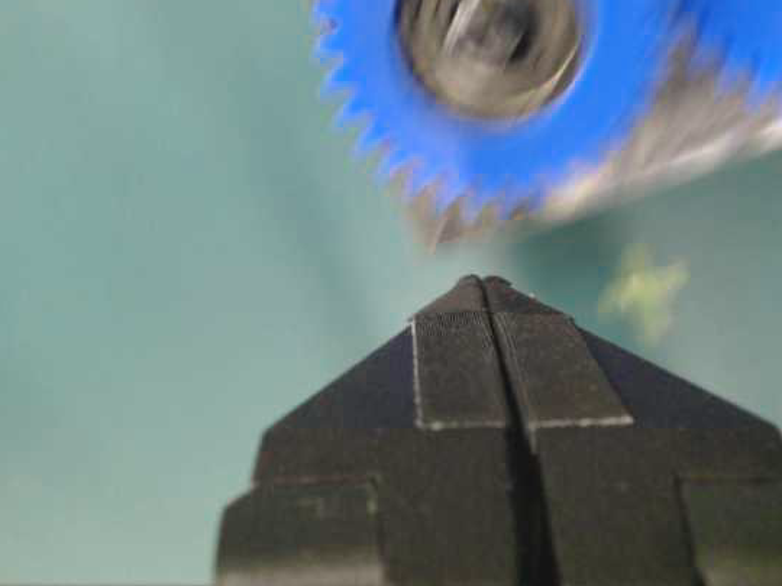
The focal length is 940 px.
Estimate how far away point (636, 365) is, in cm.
11.1
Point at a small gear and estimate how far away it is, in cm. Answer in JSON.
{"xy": [495, 48], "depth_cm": 16.2}
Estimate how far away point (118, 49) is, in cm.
25.2
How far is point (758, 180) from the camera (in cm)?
24.0
